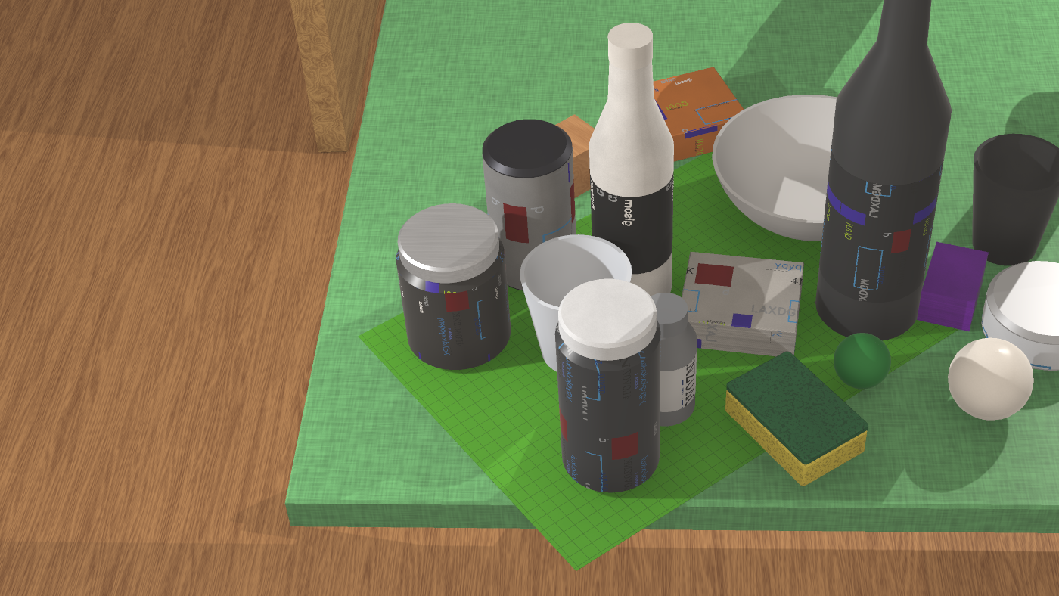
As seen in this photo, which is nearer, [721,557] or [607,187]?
[607,187]

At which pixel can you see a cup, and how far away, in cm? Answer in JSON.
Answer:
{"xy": [1010, 210], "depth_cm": 117.9}

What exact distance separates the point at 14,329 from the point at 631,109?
1.371 metres

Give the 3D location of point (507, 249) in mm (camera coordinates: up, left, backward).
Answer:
(36, 17, -1203)

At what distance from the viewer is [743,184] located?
50.63 inches

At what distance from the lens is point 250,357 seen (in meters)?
2.147

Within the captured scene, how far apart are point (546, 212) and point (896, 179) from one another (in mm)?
255

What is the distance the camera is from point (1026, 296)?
1152 mm

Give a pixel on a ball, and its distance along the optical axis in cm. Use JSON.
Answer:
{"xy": [861, 361], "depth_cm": 111.6}

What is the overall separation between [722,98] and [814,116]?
0.082 metres

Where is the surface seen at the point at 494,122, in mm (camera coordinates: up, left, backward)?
(151, 30, -1384)

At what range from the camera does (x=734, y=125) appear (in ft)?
4.222

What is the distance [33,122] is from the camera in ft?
8.344

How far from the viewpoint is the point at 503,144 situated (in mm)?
1168

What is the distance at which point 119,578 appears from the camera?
189.8cm

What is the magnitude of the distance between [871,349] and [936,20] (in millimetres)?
467

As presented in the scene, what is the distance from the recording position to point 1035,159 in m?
1.213

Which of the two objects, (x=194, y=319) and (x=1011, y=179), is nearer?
(x=1011, y=179)

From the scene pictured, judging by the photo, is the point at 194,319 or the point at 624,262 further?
the point at 194,319
